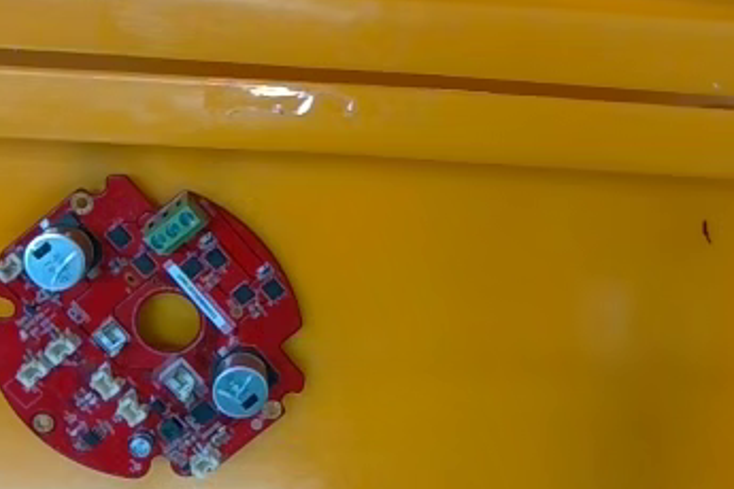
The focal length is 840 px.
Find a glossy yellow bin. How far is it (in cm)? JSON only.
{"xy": [605, 198], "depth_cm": 25.1}
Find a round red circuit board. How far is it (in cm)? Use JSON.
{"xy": [84, 373], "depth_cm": 25.2}
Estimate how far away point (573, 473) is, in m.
0.285
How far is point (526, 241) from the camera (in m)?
0.255
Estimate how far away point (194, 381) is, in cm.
25.8
